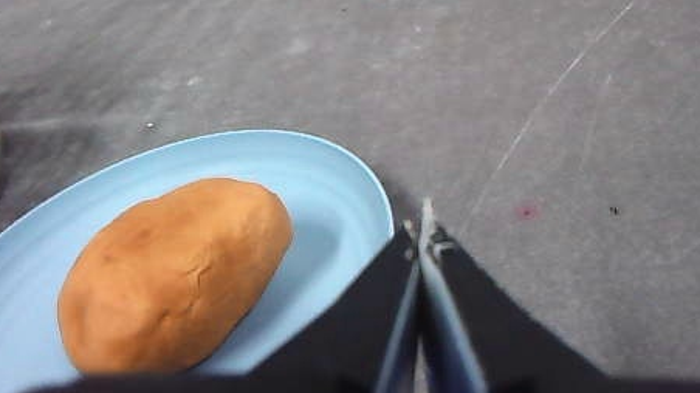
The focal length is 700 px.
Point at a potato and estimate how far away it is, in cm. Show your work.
Position in the image: (157, 290)
Endpoints: (110, 224), (231, 328)
Apparent size = sqrt((231 - 110)^2 + (328 - 224)^2) = 160 px
Real size ≈ 5.9 cm
Depth = focal length * real size / apparent size = 700 * 5.9 / 160 = 25.8 cm
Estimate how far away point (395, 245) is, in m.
0.116
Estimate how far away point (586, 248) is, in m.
0.284
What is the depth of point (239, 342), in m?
0.274
